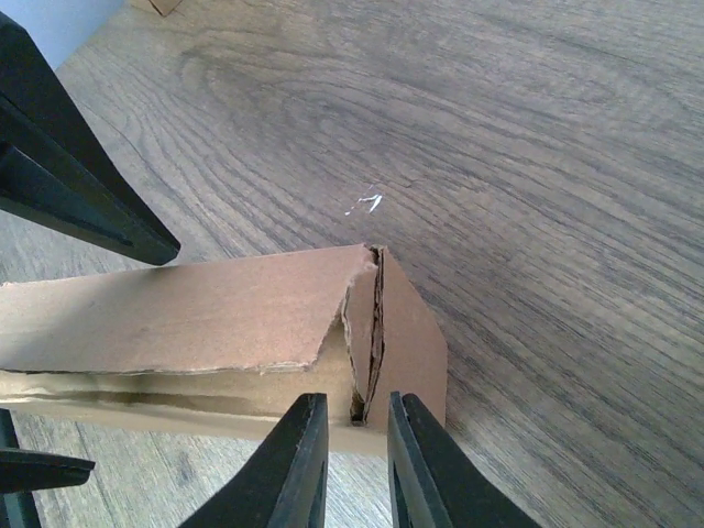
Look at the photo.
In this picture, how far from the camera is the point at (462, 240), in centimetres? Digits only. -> 21.4
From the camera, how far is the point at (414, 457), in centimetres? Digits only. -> 6.8
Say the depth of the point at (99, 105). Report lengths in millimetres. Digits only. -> 436
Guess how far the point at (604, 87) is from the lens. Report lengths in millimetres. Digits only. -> 220
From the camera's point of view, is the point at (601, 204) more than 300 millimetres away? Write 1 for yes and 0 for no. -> 0
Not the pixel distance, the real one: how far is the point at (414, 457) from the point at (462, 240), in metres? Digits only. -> 0.159
